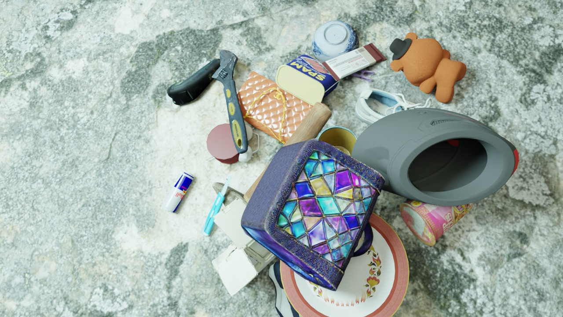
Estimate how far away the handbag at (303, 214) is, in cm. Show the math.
Edges: (340, 150), (284, 263)
True size across the view ≈ 21.4 cm
Size in pixels = √((340 − 284)² + (263 − 150)²) = 126 px
Focal length ≈ 400 px
Distance = focal length × true size ÷ size in pixels = 400 × 21.4 ÷ 126 = 67.9 cm
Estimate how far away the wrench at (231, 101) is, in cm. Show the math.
Edges: (226, 50), (239, 153)
True size across the view ≈ 23.1 cm
Size in pixels = √((239 − 226)² + (153 − 50)²) = 104 px
Distance = focal length × true size ÷ size in pixels = 400 × 23.1 ÷ 104 = 88.8 cm
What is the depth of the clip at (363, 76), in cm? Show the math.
Edges: (351, 74), (372, 81)
True size across the view ≈ 5.0 cm
Size in pixels = √((372 − 351)² + (81 − 74)²) = 22 px
Distance = focal length × true size ÷ size in pixels = 400 × 5.0 ÷ 22 = 90.9 cm
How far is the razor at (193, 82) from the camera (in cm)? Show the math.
Edges: (167, 93), (219, 61)
True size across the view ≈ 14.6 cm
Size in pixels = √((219 − 167)² + (93 − 61)²) = 61 px
Distance = focal length × true size ÷ size in pixels = 400 × 14.6 ÷ 61 = 95.7 cm
